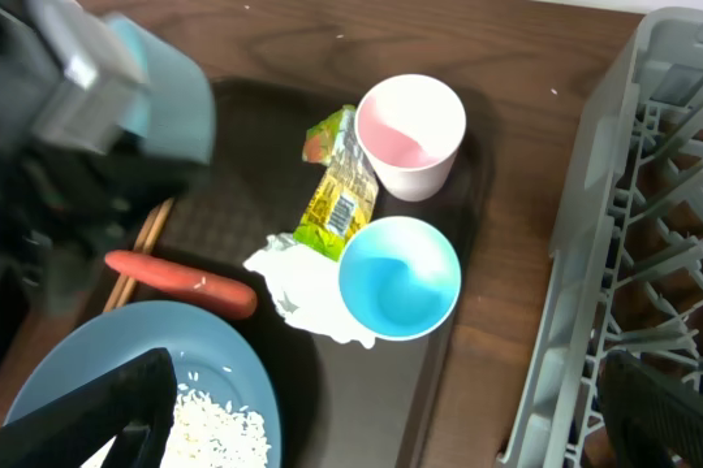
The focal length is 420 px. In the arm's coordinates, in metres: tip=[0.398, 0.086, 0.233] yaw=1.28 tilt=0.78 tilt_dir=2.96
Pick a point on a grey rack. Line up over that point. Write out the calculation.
Grey rack: at (690, 180)
Where the gripper would land: (426, 385)
Offset right in the image: about 0.172 m
Offset up in the image: about 0.125 m
Image right, in the arm's axes = (cos(yaw), sin(yaw)) = (cos(1.28), sin(1.28)) = (0.287, 0.958)
Image up, in the arm's axes = (-sin(yaw), cos(yaw)) = (-0.958, 0.287)
Move = offset right * image right + offset up * image up = 0.172 * (0.287, 0.958) + 0.125 * (-0.958, 0.287) = (-0.070, 0.201) m
Goal = tip + move = (0.398, 0.086) + (-0.070, 0.201) = (0.328, 0.287) m
Length of the move = sqrt((-0.070)^2 + 0.201^2) = 0.213 m
Lined up already (within 0.02 m)? 0.213 >= 0.02, so no
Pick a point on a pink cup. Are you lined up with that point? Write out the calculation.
Pink cup: at (410, 125)
Where the gripper would land: (426, 385)
Offset right in the image: about -0.008 m
Offset up in the image: about 0.190 m
Image right, in the arm's axes = (cos(yaw), sin(yaw)) = (cos(1.28), sin(1.28)) = (0.287, 0.958)
Image up, in the arm's axes = (-sin(yaw), cos(yaw)) = (-0.958, 0.287)
Move = offset right * image right + offset up * image up = -0.008 * (0.287, 0.958) + 0.190 * (-0.958, 0.287) = (-0.184, 0.047) m
Goal = tip + move = (0.398, 0.086) + (-0.184, 0.047) = (0.214, 0.133) m
Length of the move = sqrt((-0.184)^2 + 0.047^2) = 0.190 m
Lined up (within 0.02 m)? 0.190 >= 0.02, so no
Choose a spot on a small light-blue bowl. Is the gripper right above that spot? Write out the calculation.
Small light-blue bowl: at (399, 261)
Where the gripper would land: (426, 385)
Offset right in the image: about -0.019 m
Offset up in the image: about 0.086 m
Image right, in the arm's axes = (cos(yaw), sin(yaw)) = (cos(1.28), sin(1.28)) = (0.287, 0.958)
Image up, in the arm's axes = (-sin(yaw), cos(yaw)) = (-0.958, 0.287)
Move = offset right * image right + offset up * image up = -0.019 * (0.287, 0.958) + 0.086 * (-0.958, 0.287) = (-0.088, 0.006) m
Goal = tip + move = (0.398, 0.086) + (-0.088, 0.006) = (0.310, 0.092) m
Length of the move = sqrt((-0.088)^2 + 0.006^2) = 0.088 m
Lined up (within 0.02 m)? 0.088 >= 0.02, so no
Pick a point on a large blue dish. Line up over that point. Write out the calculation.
Large blue dish: at (158, 324)
Where the gripper would land: (426, 385)
Offset right in the image: about -0.199 m
Offset up in the image: about 0.041 m
Image right, in the arm's axes = (cos(yaw), sin(yaw)) = (cos(1.28), sin(1.28)) = (0.287, 0.958)
Image up, in the arm's axes = (-sin(yaw), cos(yaw)) = (-0.958, 0.287)
Move = offset right * image right + offset up * image up = -0.199 * (0.287, 0.958) + 0.041 * (-0.958, 0.287) = (-0.096, -0.179) m
Goal = tip + move = (0.398, 0.086) + (-0.096, -0.179) = (0.302, -0.093) m
Length of the move = sqrt((-0.096)^2 + (-0.179)^2) = 0.203 m
Lined up already (within 0.02 m)? 0.203 >= 0.02, so no
